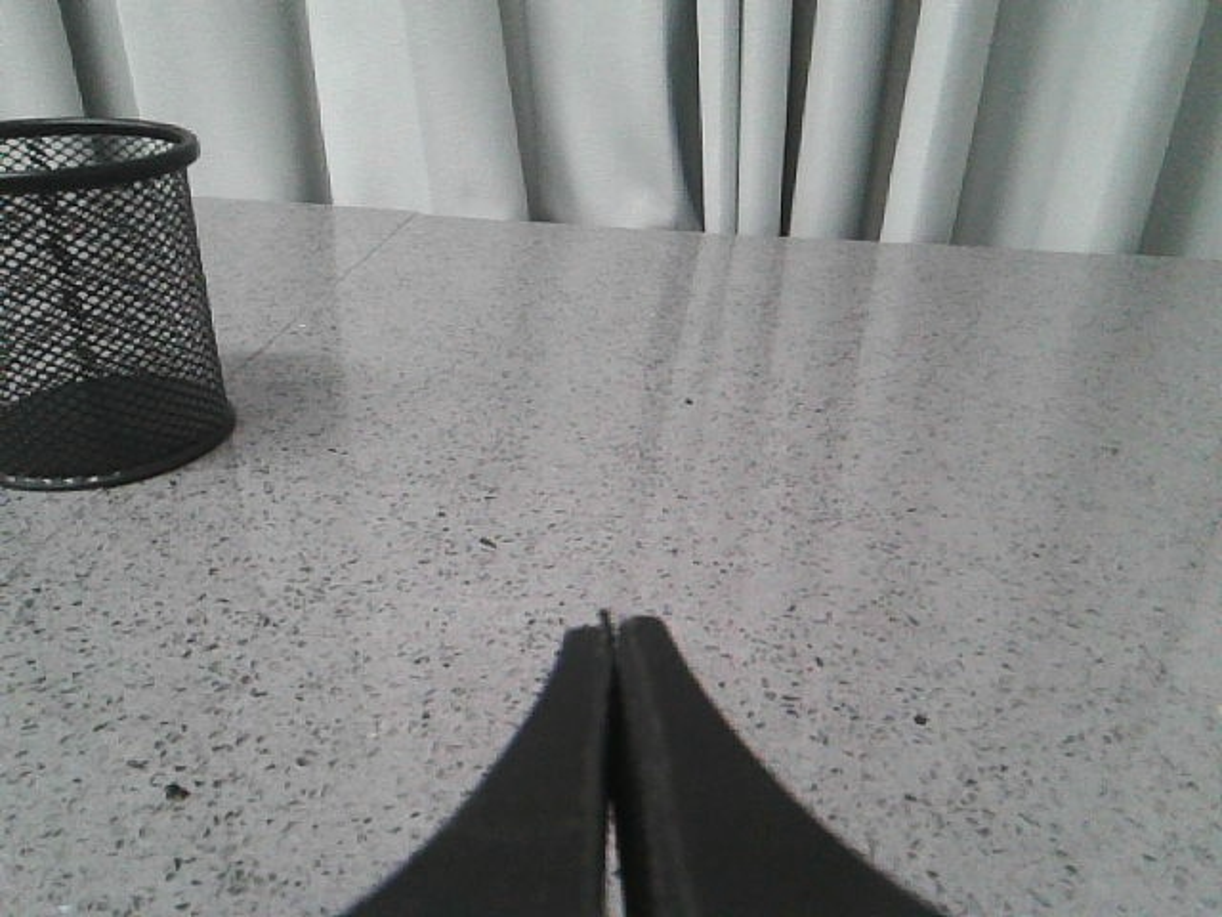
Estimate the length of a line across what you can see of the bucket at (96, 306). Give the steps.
True size ≈ 12.3 cm
Edges: (117, 121), (117, 484)
Size in the image = 484 − 121 = 363 px
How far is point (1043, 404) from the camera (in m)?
0.372
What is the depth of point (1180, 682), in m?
0.230
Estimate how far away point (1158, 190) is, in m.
0.577
